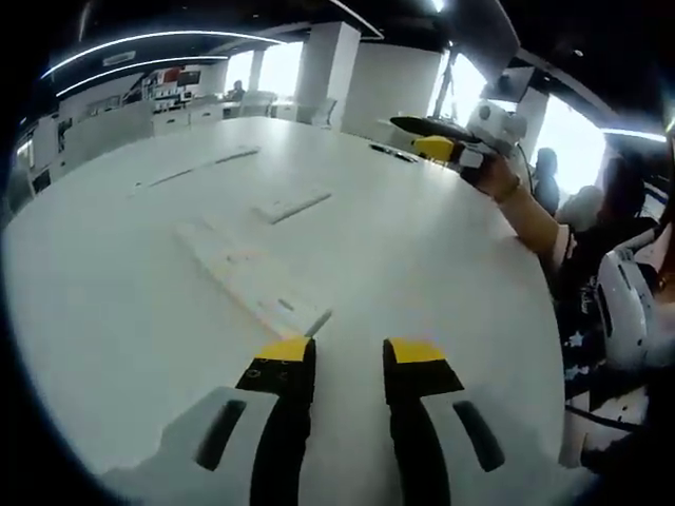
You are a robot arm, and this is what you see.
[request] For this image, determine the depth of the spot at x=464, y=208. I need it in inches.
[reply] Roughly 15.1 inches from the viewpoint.
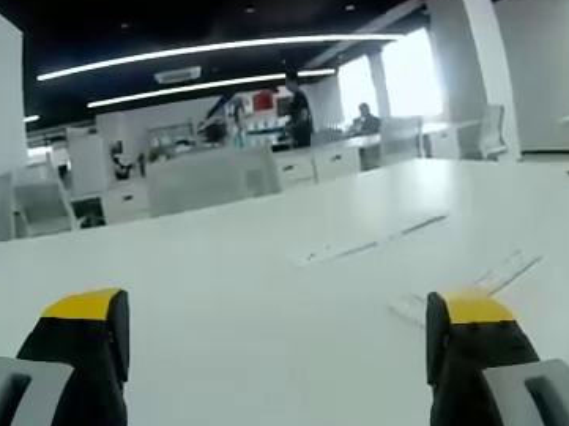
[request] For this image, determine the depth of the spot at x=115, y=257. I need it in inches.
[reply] Roughly 28.2 inches from the viewpoint.
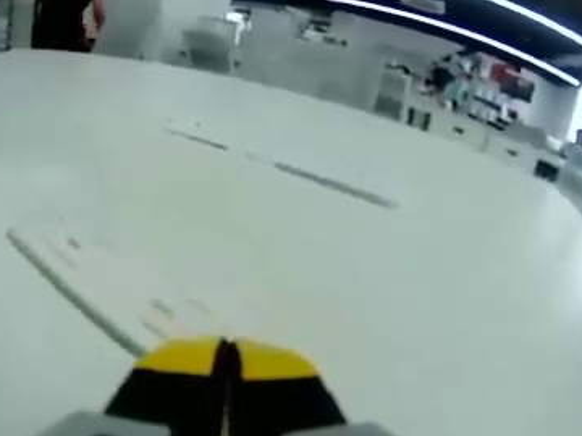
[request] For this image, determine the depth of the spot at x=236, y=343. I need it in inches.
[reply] Roughly 4.1 inches from the viewpoint.
